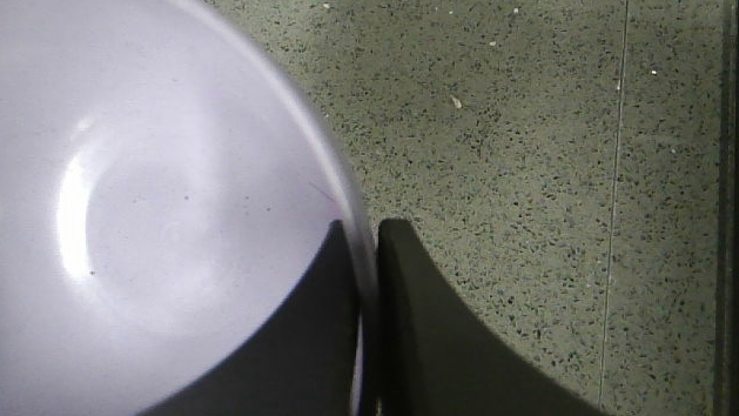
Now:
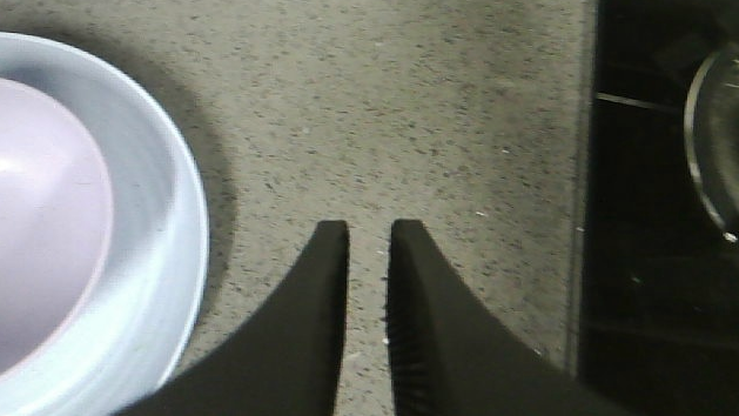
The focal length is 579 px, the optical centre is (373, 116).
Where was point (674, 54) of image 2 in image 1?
out of view
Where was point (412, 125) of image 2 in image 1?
[510, 300]
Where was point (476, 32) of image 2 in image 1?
[583, 184]
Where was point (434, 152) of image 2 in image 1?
[536, 334]
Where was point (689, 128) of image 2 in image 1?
out of view
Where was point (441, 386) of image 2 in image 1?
on the gripper
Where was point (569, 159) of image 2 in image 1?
[704, 343]
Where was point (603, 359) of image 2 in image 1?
out of view
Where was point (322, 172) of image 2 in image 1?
hidden
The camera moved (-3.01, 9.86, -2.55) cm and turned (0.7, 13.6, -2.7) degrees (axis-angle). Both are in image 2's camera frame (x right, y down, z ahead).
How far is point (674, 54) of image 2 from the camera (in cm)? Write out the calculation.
Match in image 1: out of view, so can't triangulate
Depth by eye ≈ 37.9 cm
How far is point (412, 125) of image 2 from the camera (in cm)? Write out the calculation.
Match in image 1: (510, 300)
Lens distortion: small
Corrected for the turn = (510, 300) rotated by (-0.7, -13.6, 2.7) degrees = (362, 306)
Disparity in y = 306 − 125 = 181 px
Pixels from centre = 306 − 116 = 190 px
Depth = (focal length × move down − pixels from centre × move ahead) ÷ disparity = (579 × 9.86 − 190 × (-2.55)) ÷ 181 = (5708.94 − (-484.5)) ÷ 181 = 6193.44 ÷ 181 = 34.2 cm
